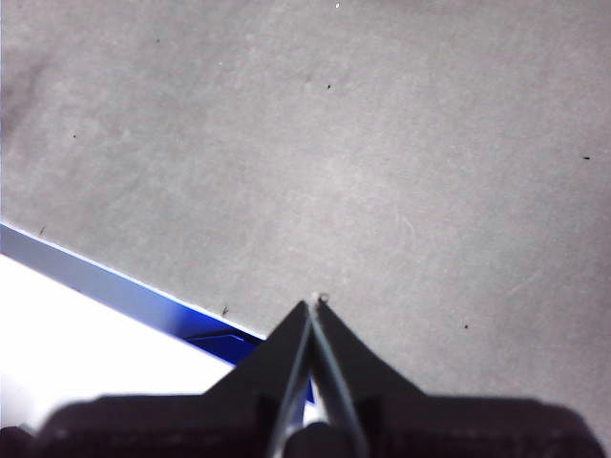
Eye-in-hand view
Distance from camera: which is greater, pixel (351,293) or pixel (30,182)?
Answer:
pixel (30,182)
Pixel (112,308) — depth? Report lengths in cm.
Answer:
41.5
Which one is deeper in the image, pixel (486,339) or pixel (211,189)?
Answer:
pixel (211,189)
camera to pixel (146,331) distance pls
Report lengths in cm.
Answer:
40.8
